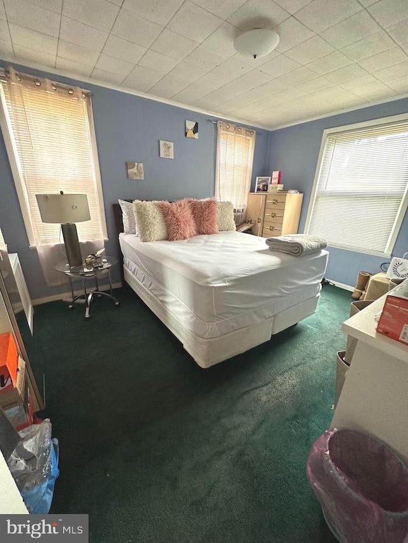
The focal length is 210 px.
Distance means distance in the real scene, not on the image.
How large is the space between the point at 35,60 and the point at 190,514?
345cm

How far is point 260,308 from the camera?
161 cm

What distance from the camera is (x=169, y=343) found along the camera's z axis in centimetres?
190

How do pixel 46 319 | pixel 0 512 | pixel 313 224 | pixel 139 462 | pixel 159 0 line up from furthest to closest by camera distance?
pixel 313 224
pixel 46 319
pixel 159 0
pixel 139 462
pixel 0 512

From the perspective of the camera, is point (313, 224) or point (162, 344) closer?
point (162, 344)

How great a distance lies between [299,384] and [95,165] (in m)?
2.96

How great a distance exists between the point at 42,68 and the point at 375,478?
3658 millimetres

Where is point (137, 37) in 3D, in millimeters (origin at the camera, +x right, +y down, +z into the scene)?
(-499, -1756, 1609)

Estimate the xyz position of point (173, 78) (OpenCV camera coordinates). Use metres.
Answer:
(-0.31, -1.98, 2.20)

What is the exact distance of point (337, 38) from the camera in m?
1.57

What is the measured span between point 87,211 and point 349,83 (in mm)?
2945

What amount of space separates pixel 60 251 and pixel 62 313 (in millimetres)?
706

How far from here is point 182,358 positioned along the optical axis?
1.73 meters

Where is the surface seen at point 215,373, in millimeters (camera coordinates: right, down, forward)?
(87, 760, 1593)

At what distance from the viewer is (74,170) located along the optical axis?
239 cm

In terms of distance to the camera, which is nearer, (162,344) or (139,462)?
(139,462)

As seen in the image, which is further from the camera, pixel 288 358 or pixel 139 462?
pixel 288 358

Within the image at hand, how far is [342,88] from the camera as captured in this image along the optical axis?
7.58 feet

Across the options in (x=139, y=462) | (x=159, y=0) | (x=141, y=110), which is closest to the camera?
(x=139, y=462)

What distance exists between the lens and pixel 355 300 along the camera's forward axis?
2830 mm

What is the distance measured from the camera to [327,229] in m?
3.33

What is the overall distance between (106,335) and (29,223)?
1.46 m

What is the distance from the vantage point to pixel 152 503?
923 millimetres
